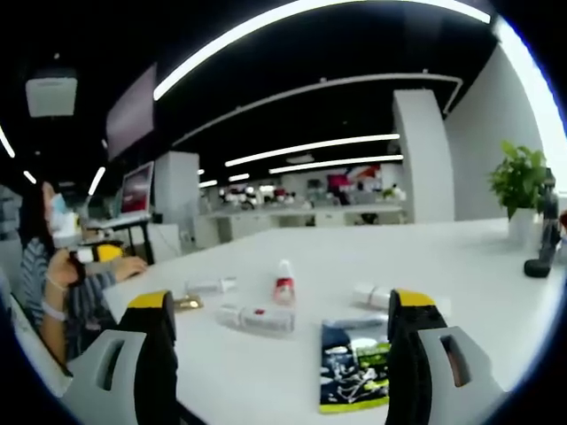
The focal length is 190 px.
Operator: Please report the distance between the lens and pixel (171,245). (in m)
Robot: Maybe 1.906 metres.
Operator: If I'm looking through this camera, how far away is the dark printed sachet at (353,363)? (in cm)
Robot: Looks like 15.0 centimetres.
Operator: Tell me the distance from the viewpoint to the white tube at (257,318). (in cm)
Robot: Depth: 24.3 centimetres.
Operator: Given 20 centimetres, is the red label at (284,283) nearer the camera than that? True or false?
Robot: False.
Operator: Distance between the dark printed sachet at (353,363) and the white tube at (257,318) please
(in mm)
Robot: Close to 151 millimetres.
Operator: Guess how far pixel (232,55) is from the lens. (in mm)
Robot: Estimated at 1736 millimetres.
